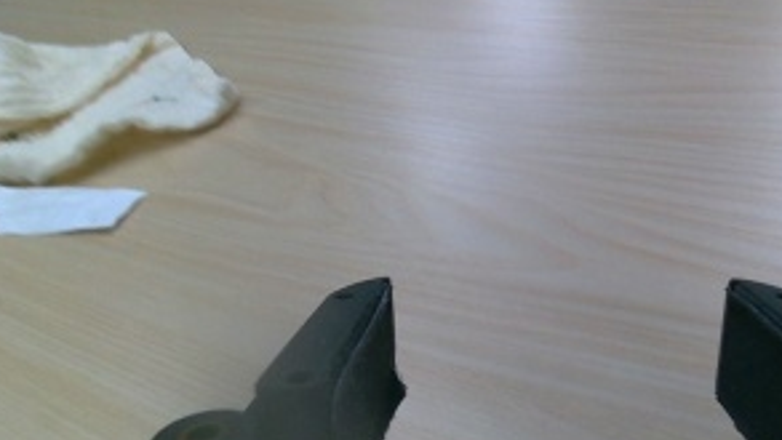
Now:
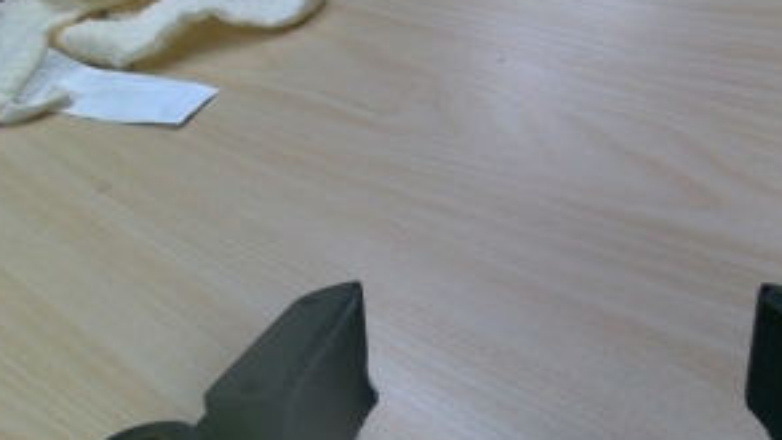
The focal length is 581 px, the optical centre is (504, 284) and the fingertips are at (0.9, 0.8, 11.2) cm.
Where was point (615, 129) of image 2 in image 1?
[506, 208]
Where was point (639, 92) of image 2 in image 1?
[528, 173]
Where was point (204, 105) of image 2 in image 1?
[135, 207]
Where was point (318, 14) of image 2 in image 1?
[233, 115]
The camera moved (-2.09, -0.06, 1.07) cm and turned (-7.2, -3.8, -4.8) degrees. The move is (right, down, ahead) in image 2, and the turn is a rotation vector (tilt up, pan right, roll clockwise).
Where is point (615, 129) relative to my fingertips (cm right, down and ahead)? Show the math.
In image 1: (506, 208)
Lens distortion: small
With the camera's turn undone = (506, 208) rotated by (7.2, 3.8, 4.8) degrees = (555, 134)
Shift in x = 555 - 615 = -60 px
Pixels from centre = 555 - 504 = 51 px
Depth = (focal length * move right - pixels from centre * move ahead) / shift = (581 * (-2.09) - 51 * 1.07) / (-60) = (-1214.29 - 54.57) / (-60) = -1268.86 / (-60) = 21.1 cm
Right of the camera = (x - centre x) * depth / focal length = (615 - 504) * 21.1 / 581 = 4.0 cm
Down from the camera = (y - centre y) * depth / focal length = (129 - 284) * 21.1 / 581 = -5.6 cm
From the fingertips = (right, down, depth) - fingertips = (4.0, -5.6, 21.1) - (0.9, 0.8, 11.2) = (3.1, -6.4, 9.9) cm
Between the fingers? no
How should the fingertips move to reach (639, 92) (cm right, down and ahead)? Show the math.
In image 1: (528, 173)
Lens distortion: small
With the camera's turn undone = (528, 173) rotated by (7.2, 3.8, 4.8) degrees = (581, 98)
Shift in x = 581 - 639 = -58 px
Pixels from centre = 581 - 504 = 77 px
Depth = (focal length * move right - pixels from centre * move ahead) / shift = (581 * (-2.09) - 77 * 1.07) / (-58) = (-1214.29 - 82.39) / (-58) = -1296.68 / (-58) = 22.4 cm
Right of the camera = (x - centre x) * depth / focal length = (639 - 504) * 22.4 / 581 = 5.2 cm
Down from the camera = (y - centre y) * depth / focal length = (92 - 284) * 22.4 / 581 = -7.4 cm
From the fingertips = (right, down, depth) - fingertips = (5.2, -7.4, 22.4) - (0.9, 0.8, 11.2) = (4.3, -8.2, 11.2) cm
Between the fingers? no
